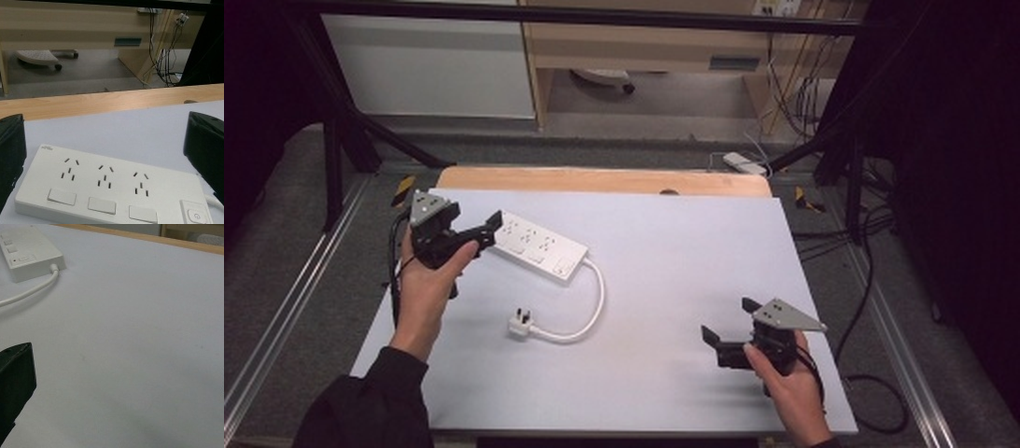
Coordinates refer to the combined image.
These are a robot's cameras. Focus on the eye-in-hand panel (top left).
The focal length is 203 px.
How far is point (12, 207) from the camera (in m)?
0.229
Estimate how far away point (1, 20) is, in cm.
117.5
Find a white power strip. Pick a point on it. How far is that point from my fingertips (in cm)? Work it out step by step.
Where the fingertips would meet: pixel (101, 125), depth ≈ 11.4 cm
White power strip: pixel (110, 190), depth ≈ 23.3 cm
Ahead = object depth - fingertip depth = 23.3 - 11.4 = 11.9 cm
Right of the fingertips ≈ 2.1 cm
Down from the fingertips ≈ 8.2 cm
Straight-line distance = sqrt(ahead^2 + right^2 + down^2) = sqrt(11.9^2 + 2.1^2 + 8.2^2) = 14.6 cm
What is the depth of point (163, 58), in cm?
168.2
